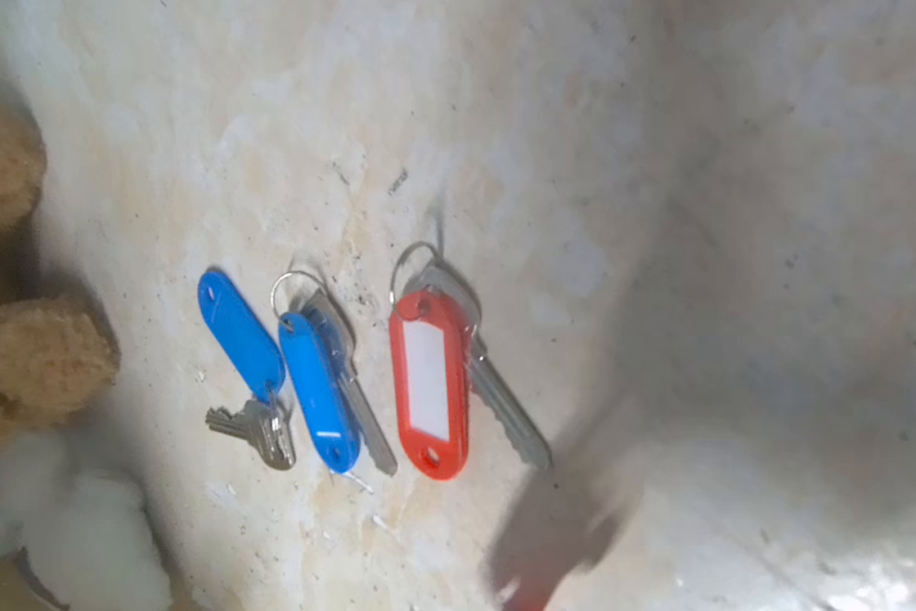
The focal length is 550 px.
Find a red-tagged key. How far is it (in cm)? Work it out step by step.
Pixel: (430, 326)
Edge pixels: (429, 289), (429, 476)
Size in pixels = 476 - 289 = 187 px
Physical size ≈ 4.9 cm
Distance = focal length · physical size / size in pixels = 550 · 4.9 / 187 = 14.4 cm
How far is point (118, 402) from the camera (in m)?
0.26
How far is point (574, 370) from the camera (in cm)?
12.1
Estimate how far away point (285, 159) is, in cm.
15.7
